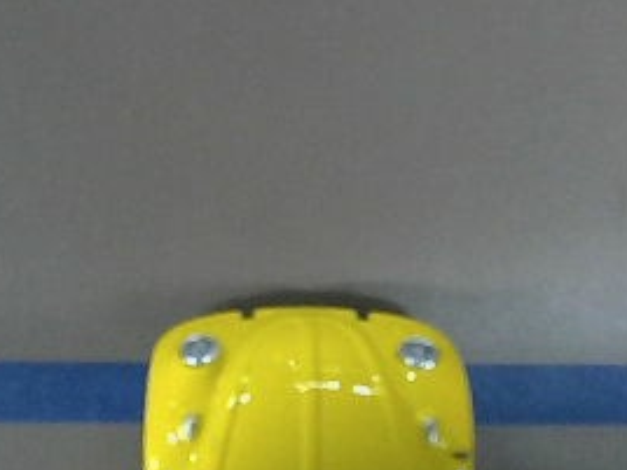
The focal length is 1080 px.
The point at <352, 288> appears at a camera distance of 7 in.
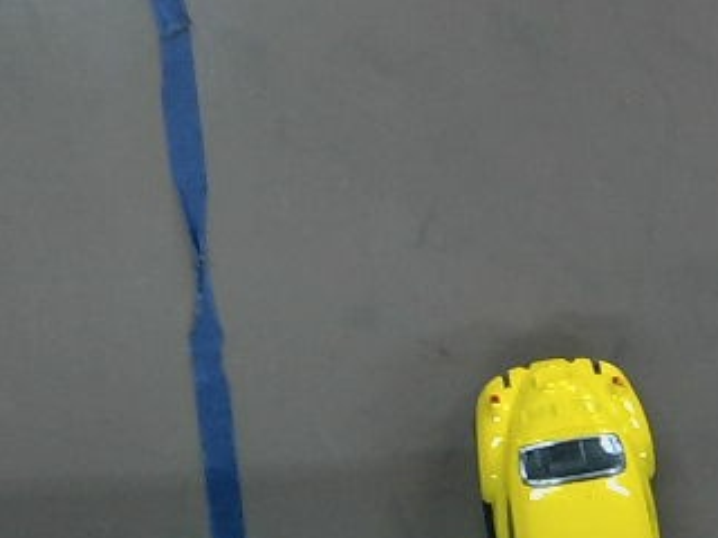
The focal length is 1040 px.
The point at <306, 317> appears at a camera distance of 12 in.
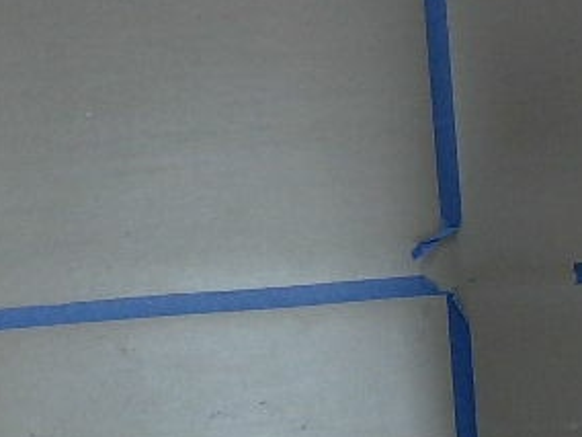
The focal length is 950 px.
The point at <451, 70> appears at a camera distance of 17 in.
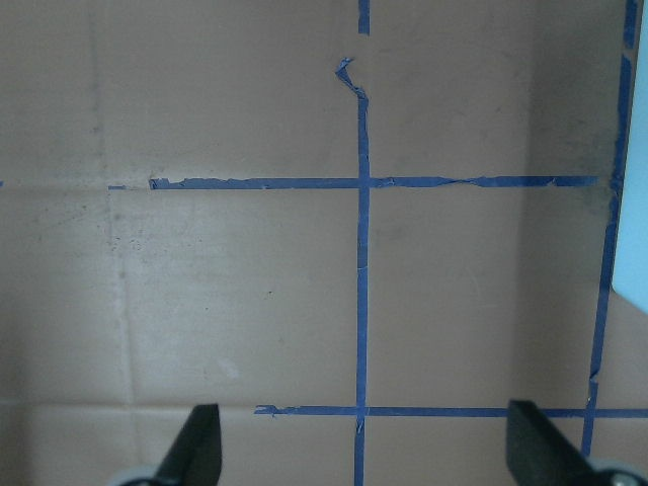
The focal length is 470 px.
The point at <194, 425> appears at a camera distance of 5 in.
